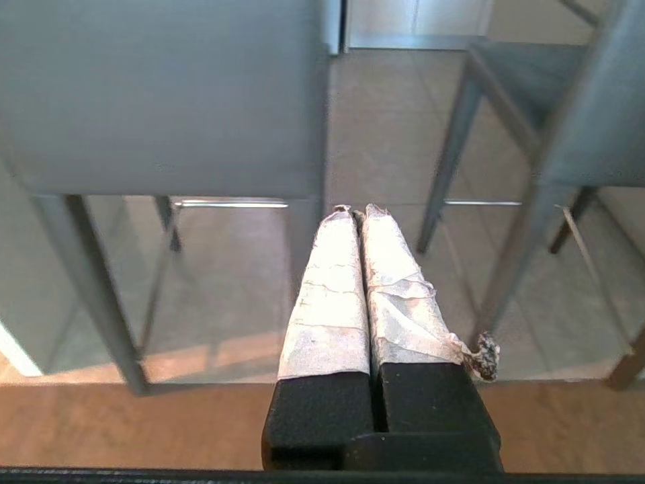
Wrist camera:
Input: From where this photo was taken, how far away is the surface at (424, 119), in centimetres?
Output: Approx. 174.7 cm.
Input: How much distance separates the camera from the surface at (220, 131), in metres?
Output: Approx. 0.463 m.
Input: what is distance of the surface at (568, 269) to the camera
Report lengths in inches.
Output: Approx. 46.5 in.
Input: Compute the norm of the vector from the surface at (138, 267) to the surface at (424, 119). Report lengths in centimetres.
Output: Approx. 121.2 cm.
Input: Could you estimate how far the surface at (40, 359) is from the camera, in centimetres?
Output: Approx. 89.9 cm.
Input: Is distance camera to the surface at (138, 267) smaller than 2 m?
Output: Yes.
